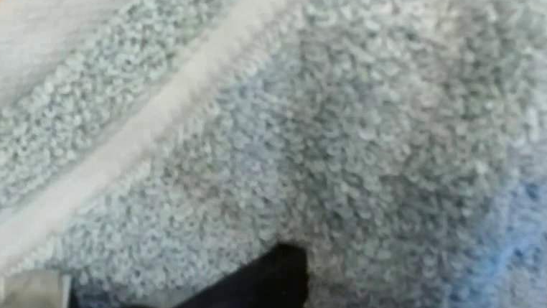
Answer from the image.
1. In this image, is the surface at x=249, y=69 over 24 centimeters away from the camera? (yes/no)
no
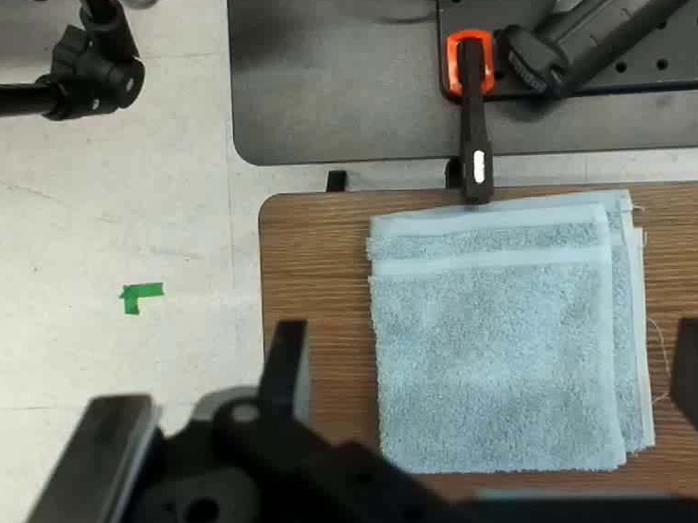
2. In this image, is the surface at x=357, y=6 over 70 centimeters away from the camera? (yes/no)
no
